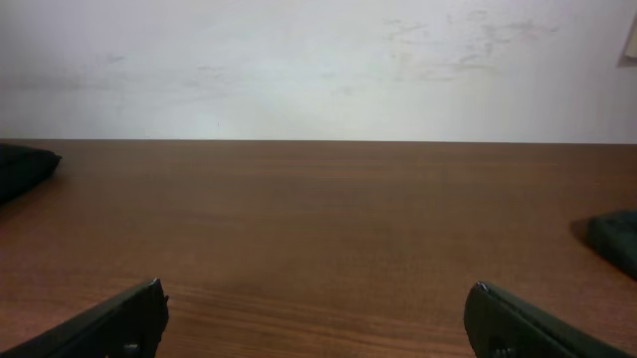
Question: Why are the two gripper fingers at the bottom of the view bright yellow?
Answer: They aren't yellow; both gripper fingers are black.

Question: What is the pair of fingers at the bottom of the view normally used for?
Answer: They are normally used to grasp and hold objects.

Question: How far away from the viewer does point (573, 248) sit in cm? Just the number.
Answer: 33.7

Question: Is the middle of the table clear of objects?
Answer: Yes, nothing is sitting in the middle of the table.

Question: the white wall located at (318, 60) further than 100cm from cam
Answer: No.

